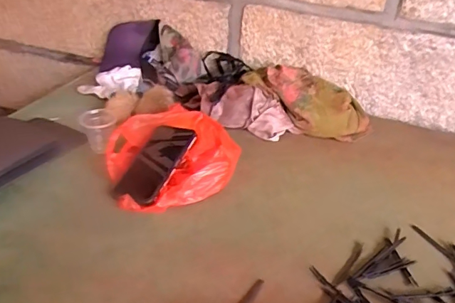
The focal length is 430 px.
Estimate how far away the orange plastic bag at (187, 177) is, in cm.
74.0
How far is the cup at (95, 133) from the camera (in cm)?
79.2
